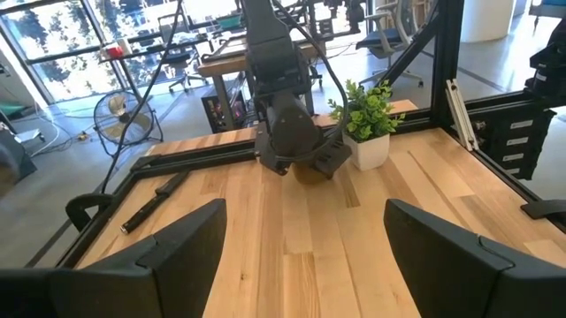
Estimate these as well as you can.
On which side, left or right, of the fingers is the white pot at <370, 151>?
Right.

Still short of the white pot at <370, 151> after the jaws advance 30 inches straight ahead? Yes or no?
No.

